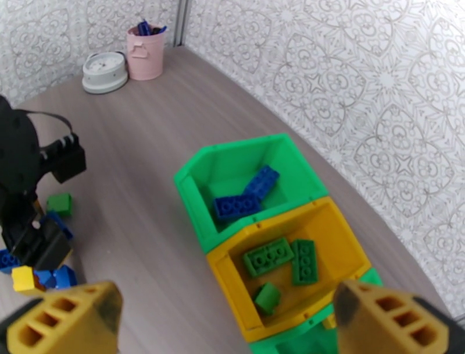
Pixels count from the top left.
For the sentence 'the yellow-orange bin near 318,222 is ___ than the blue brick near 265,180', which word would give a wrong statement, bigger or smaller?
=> smaller
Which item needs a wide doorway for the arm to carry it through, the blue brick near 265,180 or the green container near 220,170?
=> the green container
